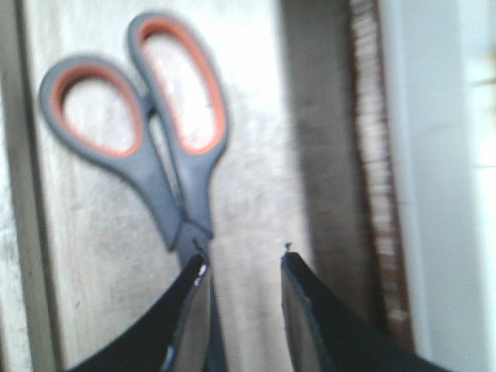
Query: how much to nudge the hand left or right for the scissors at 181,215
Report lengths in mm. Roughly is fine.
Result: left by 33 millimetres
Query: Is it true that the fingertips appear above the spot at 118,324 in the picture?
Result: yes
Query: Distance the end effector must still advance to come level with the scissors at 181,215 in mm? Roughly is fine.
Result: 66 millimetres
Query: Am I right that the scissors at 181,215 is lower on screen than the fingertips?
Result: no
